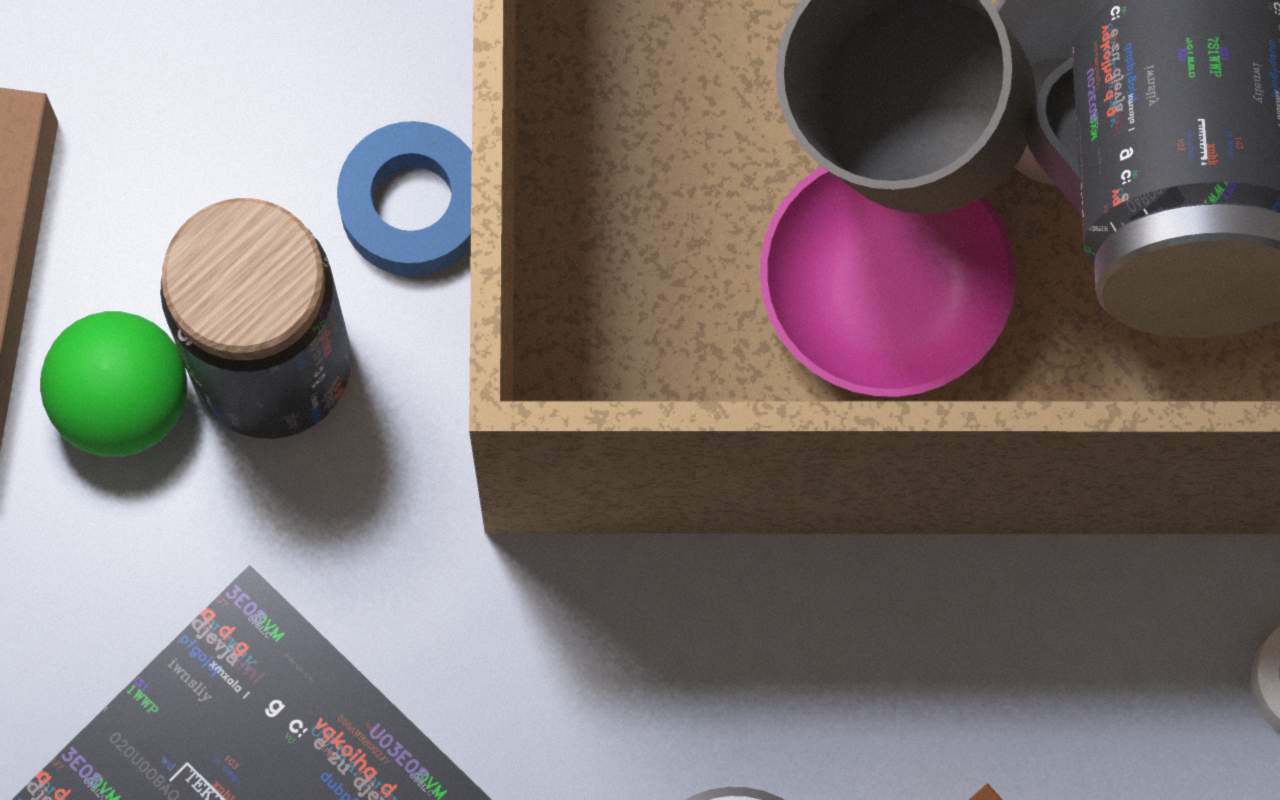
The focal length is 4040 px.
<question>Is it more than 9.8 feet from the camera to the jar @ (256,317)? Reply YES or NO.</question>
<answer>NO.</answer>
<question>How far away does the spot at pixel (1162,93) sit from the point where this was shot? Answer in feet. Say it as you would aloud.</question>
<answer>Five feet.</answer>
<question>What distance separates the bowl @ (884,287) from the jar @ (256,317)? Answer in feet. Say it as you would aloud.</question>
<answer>One foot.</answer>
